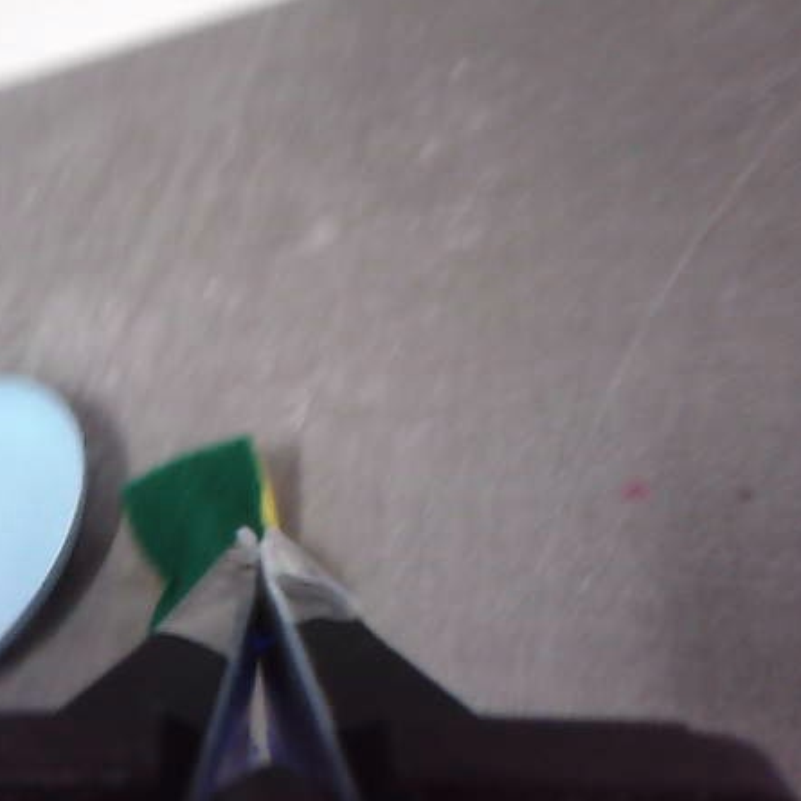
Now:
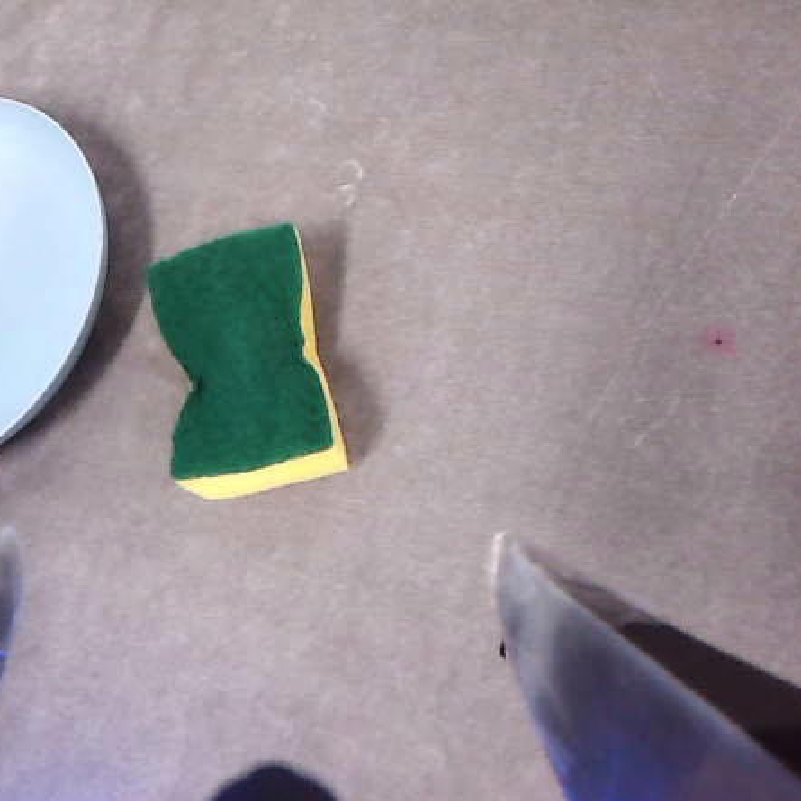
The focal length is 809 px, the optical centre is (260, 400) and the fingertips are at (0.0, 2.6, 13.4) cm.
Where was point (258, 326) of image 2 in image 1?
[224, 521]
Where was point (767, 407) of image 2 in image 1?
[691, 539]
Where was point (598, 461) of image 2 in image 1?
[555, 607]
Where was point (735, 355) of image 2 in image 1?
[652, 501]
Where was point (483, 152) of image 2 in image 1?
[405, 376]
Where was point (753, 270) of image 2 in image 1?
[649, 433]
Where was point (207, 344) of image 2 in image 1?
[178, 544]
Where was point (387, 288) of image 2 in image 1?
[340, 487]
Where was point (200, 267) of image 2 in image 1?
[168, 481]
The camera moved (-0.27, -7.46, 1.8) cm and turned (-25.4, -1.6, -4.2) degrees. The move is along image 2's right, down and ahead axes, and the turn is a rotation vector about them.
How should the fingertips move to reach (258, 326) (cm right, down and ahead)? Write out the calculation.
Match in image 1: (224, 521)
Lens distortion: small
Without the rotation = (224, 521) rotated by (25.4, 1.6, 4.2) degrees = (251, 152)
Shift in y = 152 - 326 = -174 px
Pixels from centre = 152 - 400 = -248 px
Depth = (focal length · move down - pixels from centre · move ahead) / shift = (809 · (-7.46) - (-248) · 1.8) / (-174) = (-6035.14 - (-446.4)) / (-174) = -5588.74 / (-174) = 32.1 cm
Right of the camera = (x - centre x) · depth / focal length = (258 - 260) · 32.1 / 809 = -0.1 cm
Down from the camera = (y - centre y) · depth / focal length = (326 - 400) · 32.1 / 809 = -2.9 cm
From the fingertips = (right, down, depth) - fingertips = (-0.1, -2.9, 32.1) - (0.0, 2.6, 13.4) = (-0.1, -5.5, 18.7) cm
Is that point where the fingertips would close? no
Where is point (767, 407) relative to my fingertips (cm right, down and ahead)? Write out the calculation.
Match in image 1: (691, 539)
Lens distortion: small
Without the rotation = (691, 539) rotated by (25.4, 1.6, 4.2) degrees = (729, 207)
Shift in y = 207 - 407 = -200 px
Pixels from centre = 207 - 400 = -193 px
Depth = (focal length · move down - pixels from centre · move ahead) / shift = (809 · (-7.46) - (-193) · 1.8) / (-200) = (-6035.14 - (-347.4)) / (-200) = -5687.74 / (-200) = 28.4 cm
Right of the camera ≈ 17.6 cm
Down from the camera ≈ 0.2 cm
From the fingertips = (right, down, depth) - fingertips = (17.6, 0.2, 28.4) - (0.0, 2.6, 13.4) = (17.6, -2.4, 15.0) cm
Is that point where the fingertips would close? no
